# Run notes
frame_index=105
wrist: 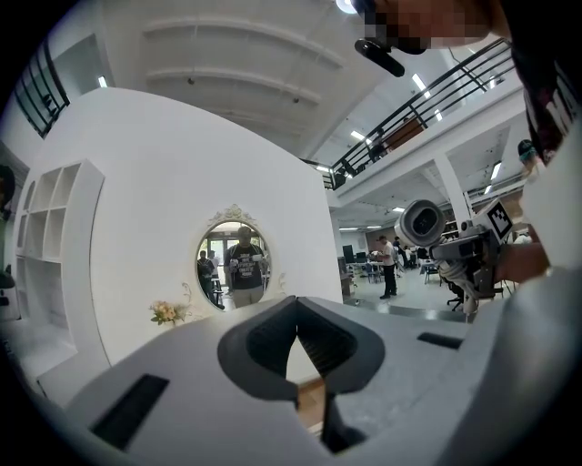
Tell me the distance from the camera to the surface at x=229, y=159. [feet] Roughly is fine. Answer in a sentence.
The distance between the lens and the surface at x=229, y=159 is 3 feet.
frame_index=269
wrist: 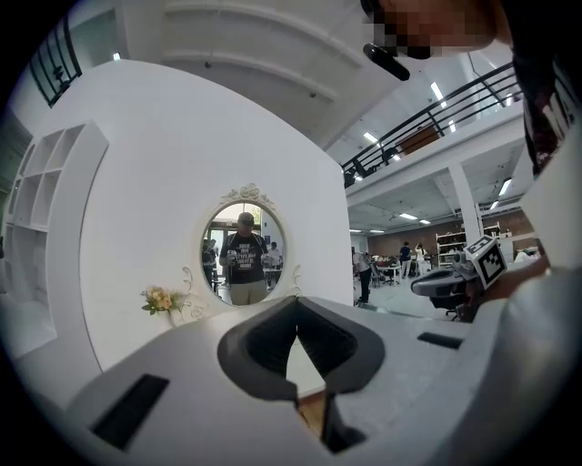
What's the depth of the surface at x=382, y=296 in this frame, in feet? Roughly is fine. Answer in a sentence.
The camera is separated from the surface at x=382, y=296 by 12 feet.
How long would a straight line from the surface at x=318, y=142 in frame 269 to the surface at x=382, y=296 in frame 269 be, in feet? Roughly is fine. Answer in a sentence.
The surface at x=318, y=142 in frame 269 and the surface at x=382, y=296 in frame 269 sit about 19 feet from each other.
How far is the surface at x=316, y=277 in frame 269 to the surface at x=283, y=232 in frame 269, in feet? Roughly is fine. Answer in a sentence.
The distance from the surface at x=316, y=277 in frame 269 to the surface at x=283, y=232 in frame 269 is 1 foot.
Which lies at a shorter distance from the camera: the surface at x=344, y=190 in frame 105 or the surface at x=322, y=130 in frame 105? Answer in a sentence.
Checking the surface at x=344, y=190 in frame 105 against the surface at x=322, y=130 in frame 105, the one with less depth is the surface at x=344, y=190 in frame 105.
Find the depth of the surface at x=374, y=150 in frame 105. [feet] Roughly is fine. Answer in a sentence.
The range from the camera to the surface at x=374, y=150 in frame 105 is 9 feet.
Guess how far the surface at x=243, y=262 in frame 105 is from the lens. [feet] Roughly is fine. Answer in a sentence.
From where the picture was taken, the surface at x=243, y=262 in frame 105 is about 3 feet away.
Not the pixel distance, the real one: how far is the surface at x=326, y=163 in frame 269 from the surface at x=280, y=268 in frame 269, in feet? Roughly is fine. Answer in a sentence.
The surface at x=326, y=163 in frame 269 and the surface at x=280, y=268 in frame 269 are 3 feet apart.
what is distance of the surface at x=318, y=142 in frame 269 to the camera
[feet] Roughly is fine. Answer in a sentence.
The depth at the surface at x=318, y=142 in frame 269 is 16 feet.
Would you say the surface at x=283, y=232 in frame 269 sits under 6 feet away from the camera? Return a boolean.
true
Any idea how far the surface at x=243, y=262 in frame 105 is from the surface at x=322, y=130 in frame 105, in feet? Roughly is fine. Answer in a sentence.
Taking depth into account, the surface at x=243, y=262 in frame 105 and the surface at x=322, y=130 in frame 105 are 17 feet apart.
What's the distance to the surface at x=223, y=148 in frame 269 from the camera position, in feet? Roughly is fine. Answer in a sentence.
From the look of it, the surface at x=223, y=148 in frame 269 is 2 feet from the camera.
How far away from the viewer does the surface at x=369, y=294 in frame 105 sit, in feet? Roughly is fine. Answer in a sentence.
The distance from the camera to the surface at x=369, y=294 in frame 105 is 12 feet.
